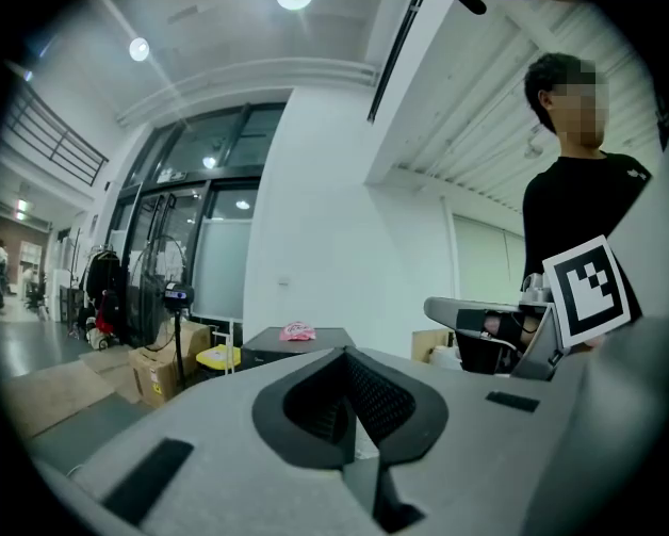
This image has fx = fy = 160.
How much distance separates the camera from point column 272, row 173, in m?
About 1.59 m from the camera.

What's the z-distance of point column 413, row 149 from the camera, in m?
I'd say 1.41 m.

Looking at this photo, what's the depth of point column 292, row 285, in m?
1.47 m.

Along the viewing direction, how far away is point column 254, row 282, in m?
About 1.41 m.

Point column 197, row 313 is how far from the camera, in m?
Depth: 1.61 m.

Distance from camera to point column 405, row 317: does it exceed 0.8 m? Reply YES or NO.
YES

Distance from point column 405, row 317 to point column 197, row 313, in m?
Around 2.42 m.

